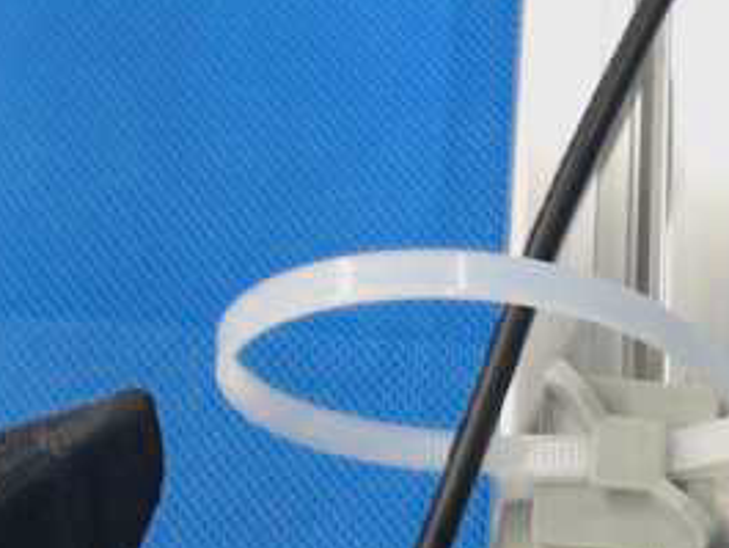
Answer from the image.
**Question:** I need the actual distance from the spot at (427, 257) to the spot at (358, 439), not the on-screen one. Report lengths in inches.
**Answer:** 1.5 in

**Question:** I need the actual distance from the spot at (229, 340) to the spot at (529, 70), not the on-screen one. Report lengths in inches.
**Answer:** 2.9 in

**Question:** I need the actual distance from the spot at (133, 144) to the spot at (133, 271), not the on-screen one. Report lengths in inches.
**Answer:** 0.8 in

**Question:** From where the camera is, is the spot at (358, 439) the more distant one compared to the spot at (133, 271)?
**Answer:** no

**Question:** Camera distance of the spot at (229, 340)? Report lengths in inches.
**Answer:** 6.4 in

